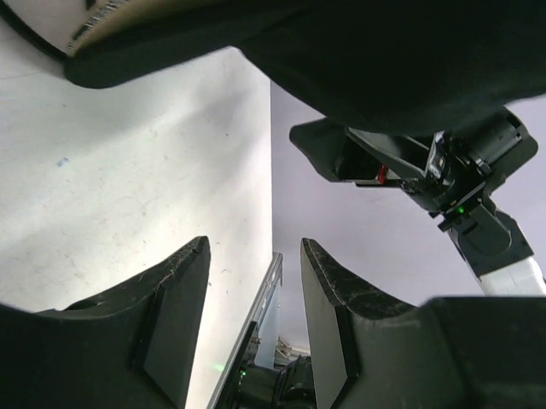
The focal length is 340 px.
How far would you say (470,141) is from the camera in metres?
0.323

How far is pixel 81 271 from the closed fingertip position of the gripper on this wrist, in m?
0.105

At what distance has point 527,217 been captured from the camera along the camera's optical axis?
1.836ft

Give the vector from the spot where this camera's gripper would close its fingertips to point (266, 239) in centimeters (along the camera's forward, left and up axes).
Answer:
(45.5, -0.5, -4.1)

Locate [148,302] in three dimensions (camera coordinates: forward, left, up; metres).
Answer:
(0.078, 0.028, -0.022)

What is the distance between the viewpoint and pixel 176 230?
0.932 feet

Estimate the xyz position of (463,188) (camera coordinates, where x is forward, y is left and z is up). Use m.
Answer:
(0.340, -0.201, 0.019)

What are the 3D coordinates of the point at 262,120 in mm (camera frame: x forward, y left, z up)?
(499, 6, 130)

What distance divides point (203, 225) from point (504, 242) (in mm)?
296

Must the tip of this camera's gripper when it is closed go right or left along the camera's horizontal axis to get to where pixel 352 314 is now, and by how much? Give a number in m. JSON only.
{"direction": "right", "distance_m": 0.022}

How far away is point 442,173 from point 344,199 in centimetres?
30.9

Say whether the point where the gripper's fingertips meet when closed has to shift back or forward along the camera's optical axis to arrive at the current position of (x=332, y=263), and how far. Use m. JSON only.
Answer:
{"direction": "back", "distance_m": 0.041}

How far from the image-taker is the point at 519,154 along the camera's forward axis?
1.050 feet

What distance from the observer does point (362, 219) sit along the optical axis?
64.5 cm

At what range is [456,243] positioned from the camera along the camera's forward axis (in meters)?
0.351

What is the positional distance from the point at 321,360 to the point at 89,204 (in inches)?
6.02

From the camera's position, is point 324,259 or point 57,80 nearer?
point 324,259

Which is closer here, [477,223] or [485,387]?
[485,387]

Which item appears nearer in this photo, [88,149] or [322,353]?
[322,353]

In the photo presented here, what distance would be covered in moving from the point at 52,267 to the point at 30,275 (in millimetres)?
12

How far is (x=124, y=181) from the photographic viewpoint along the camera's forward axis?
212 millimetres

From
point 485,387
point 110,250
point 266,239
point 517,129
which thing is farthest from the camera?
point 266,239

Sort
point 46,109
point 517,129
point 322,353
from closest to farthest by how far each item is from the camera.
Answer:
point 322,353, point 46,109, point 517,129

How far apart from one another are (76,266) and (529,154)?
39.2cm

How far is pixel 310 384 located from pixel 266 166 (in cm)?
33.0

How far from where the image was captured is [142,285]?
90 millimetres

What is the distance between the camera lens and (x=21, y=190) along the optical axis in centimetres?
14.6
